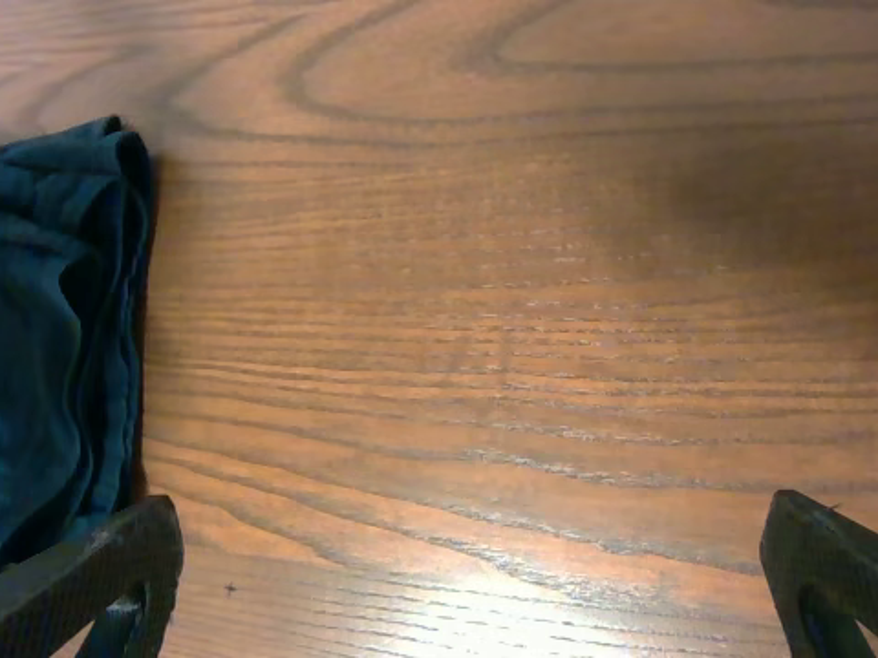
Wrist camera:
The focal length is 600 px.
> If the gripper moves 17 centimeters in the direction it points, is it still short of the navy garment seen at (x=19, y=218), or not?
Yes.
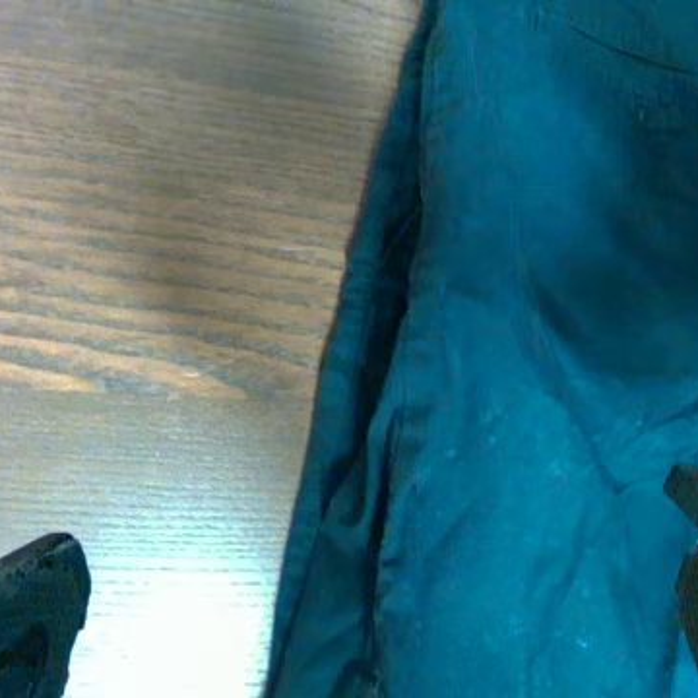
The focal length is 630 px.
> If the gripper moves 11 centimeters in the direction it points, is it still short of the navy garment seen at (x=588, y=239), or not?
Yes.
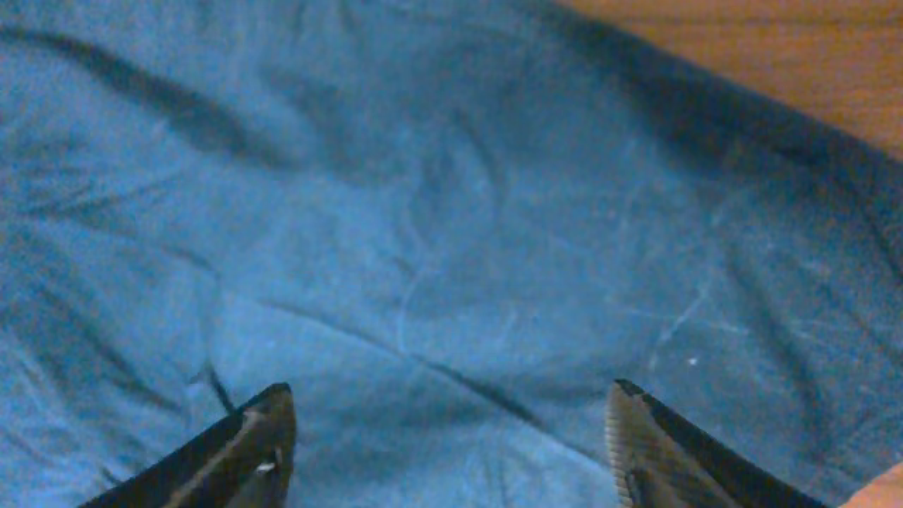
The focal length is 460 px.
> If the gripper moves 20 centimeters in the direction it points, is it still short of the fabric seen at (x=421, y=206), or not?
No.
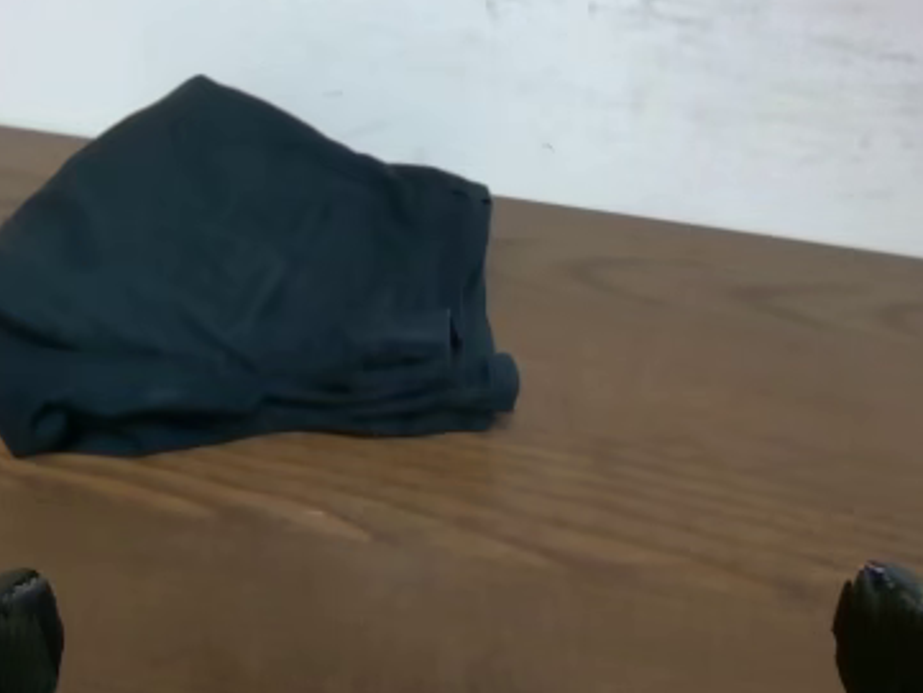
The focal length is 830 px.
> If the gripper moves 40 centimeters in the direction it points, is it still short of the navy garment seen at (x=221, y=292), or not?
No.
